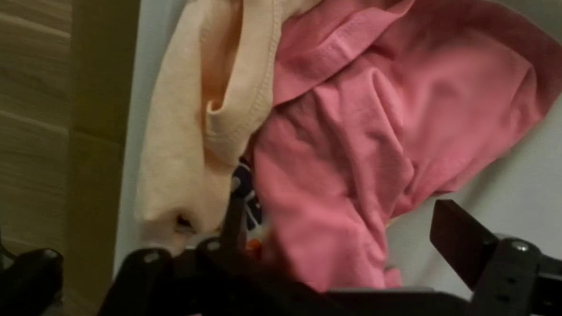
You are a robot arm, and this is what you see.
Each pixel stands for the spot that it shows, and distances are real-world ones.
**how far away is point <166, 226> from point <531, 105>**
~239 mm

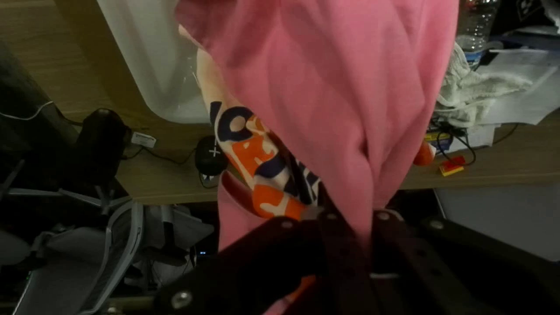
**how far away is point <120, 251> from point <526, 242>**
~1824 mm

